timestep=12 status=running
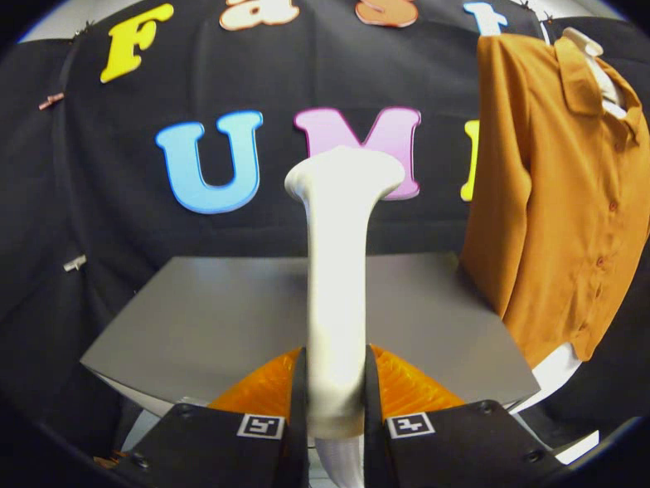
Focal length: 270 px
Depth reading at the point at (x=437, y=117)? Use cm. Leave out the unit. 68.8
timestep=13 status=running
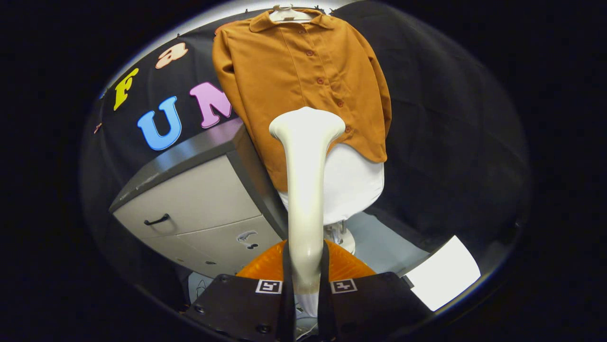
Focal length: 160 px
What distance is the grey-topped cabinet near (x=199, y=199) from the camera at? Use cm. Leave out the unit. 22.8
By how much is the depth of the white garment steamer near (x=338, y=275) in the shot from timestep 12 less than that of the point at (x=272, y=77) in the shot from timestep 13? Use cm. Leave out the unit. 13.5
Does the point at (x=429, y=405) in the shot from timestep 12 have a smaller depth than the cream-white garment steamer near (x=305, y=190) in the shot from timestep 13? yes
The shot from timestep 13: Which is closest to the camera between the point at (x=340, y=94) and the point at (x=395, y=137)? point at (x=340, y=94)
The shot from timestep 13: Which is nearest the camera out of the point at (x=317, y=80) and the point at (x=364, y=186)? point at (x=317, y=80)
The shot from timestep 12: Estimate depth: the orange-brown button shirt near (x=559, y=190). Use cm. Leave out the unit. 22.2
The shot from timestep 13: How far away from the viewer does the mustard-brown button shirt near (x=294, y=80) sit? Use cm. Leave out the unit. 28.9
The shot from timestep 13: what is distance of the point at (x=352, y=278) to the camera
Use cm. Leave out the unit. 7.4
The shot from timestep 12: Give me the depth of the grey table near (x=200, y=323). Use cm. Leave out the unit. 32.3
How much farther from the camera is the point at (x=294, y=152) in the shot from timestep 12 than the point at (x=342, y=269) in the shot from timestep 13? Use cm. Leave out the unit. 61.9
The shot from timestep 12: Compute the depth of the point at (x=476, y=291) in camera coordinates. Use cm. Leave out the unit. 33.6
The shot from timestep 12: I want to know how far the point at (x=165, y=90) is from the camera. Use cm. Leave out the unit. 54.5
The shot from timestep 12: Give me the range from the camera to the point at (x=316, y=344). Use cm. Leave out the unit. 12.3
